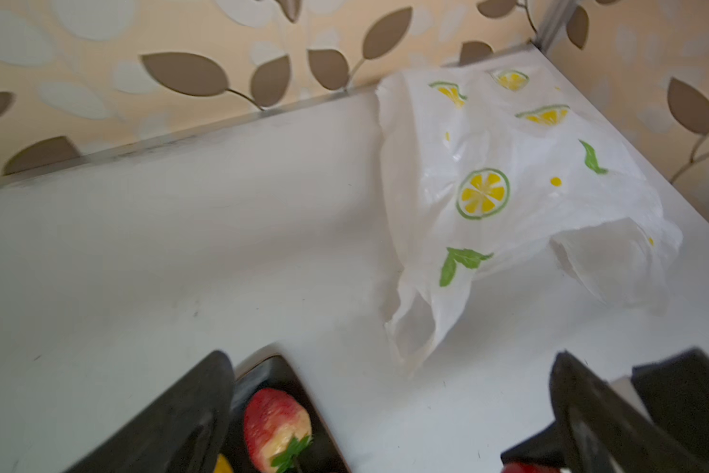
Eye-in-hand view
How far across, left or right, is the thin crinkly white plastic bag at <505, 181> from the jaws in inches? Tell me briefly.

Best guess: 5.0 in to the right.

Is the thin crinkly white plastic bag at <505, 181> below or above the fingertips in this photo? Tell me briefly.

The thin crinkly white plastic bag at <505, 181> appears above the fingertips in the photo.

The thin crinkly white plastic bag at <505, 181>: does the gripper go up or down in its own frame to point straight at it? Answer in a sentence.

Go down.

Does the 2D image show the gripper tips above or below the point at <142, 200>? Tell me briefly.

The gripper tips appear below the point at <142, 200> in the 2D image.

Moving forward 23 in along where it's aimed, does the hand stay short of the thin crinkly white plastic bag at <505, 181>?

No

